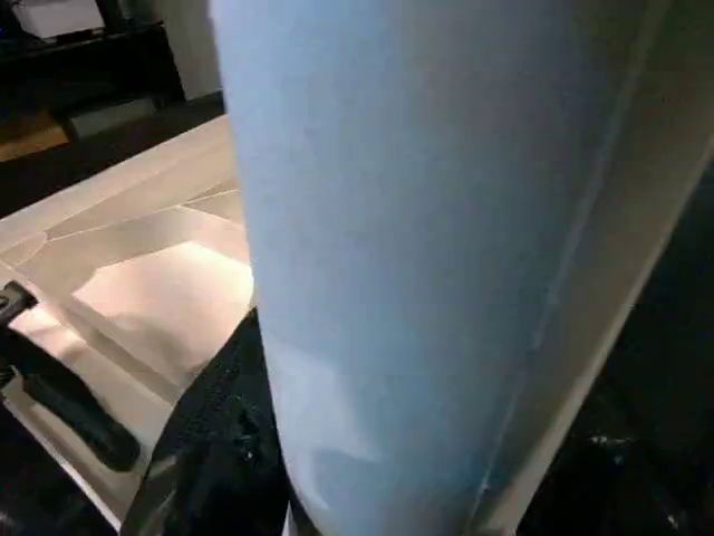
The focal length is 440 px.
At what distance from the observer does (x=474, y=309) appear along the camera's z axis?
1.92 inches

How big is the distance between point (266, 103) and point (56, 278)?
352mm

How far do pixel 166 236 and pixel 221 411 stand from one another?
1.085ft

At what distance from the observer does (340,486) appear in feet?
0.221

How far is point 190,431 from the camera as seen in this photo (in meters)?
0.068

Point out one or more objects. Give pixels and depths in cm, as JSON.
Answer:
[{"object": "leg", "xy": [414, 247], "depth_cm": 4.6}]

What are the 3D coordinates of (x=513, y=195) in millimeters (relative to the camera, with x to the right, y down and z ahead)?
(15, -7, 42)

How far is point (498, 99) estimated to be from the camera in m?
0.039

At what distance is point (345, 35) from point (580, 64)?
2.0 centimetres

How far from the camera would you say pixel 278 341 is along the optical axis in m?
0.063

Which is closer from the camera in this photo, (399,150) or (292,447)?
(399,150)

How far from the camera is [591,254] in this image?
47mm

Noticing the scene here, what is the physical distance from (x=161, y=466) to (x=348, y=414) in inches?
1.17

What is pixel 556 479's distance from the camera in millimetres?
71

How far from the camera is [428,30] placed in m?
0.037

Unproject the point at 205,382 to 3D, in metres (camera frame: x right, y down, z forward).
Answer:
(-0.026, 0.019, 0.076)

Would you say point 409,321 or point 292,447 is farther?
point 292,447

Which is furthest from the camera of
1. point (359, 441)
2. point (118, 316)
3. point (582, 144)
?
point (118, 316)
